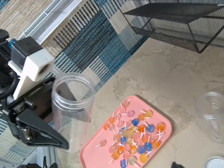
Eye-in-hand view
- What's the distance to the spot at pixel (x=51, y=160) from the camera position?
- 65 centimeters
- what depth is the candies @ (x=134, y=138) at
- 48 centimeters
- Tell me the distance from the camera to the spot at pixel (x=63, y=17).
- 55 centimeters
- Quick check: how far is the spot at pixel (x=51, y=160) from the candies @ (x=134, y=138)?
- 42 centimeters
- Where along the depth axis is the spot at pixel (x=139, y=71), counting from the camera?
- 67 centimeters
